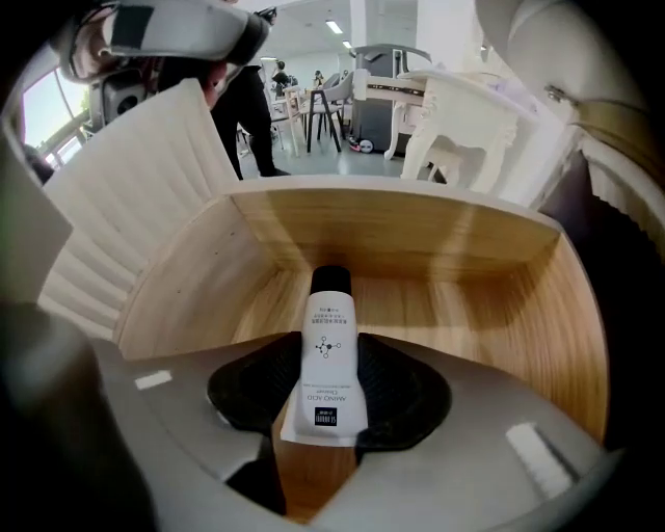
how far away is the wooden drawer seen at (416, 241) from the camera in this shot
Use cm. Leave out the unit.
10
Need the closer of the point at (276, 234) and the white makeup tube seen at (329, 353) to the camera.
white makeup tube seen at (329, 353)
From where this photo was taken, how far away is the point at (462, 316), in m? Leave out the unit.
0.12
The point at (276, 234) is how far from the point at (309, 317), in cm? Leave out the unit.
7
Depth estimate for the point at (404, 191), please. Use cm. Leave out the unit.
7
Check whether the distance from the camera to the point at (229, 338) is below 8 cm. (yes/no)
no
